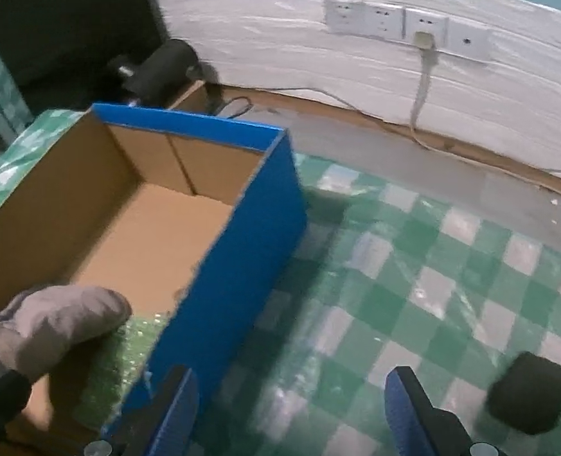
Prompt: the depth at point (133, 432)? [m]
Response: 0.076 metres

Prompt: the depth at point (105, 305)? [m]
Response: 0.292 metres

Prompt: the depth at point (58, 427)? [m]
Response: 0.254 metres

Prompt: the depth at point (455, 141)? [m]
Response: 0.811 metres

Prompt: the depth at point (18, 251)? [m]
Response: 0.303 metres

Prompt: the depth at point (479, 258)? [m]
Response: 0.283 metres

